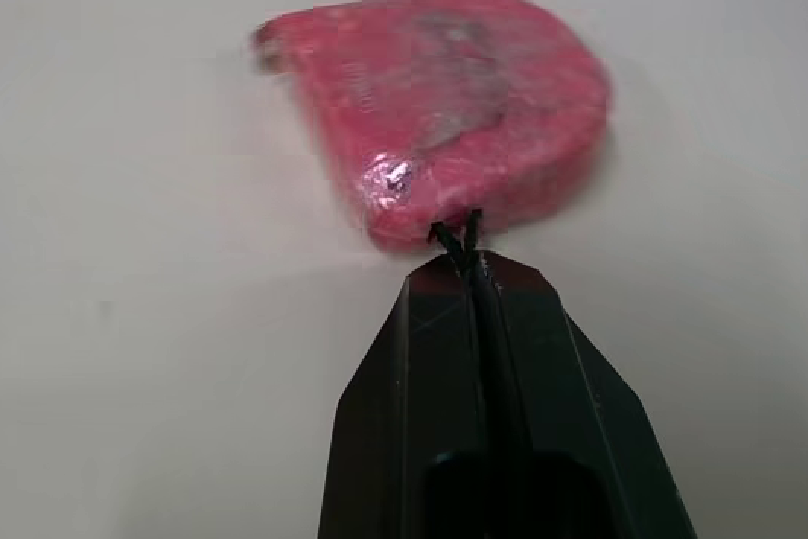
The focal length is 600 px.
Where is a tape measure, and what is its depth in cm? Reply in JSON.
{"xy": [449, 107], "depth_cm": 10.4}
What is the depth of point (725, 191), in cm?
11.3
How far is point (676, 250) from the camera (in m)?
0.10
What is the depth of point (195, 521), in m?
0.08
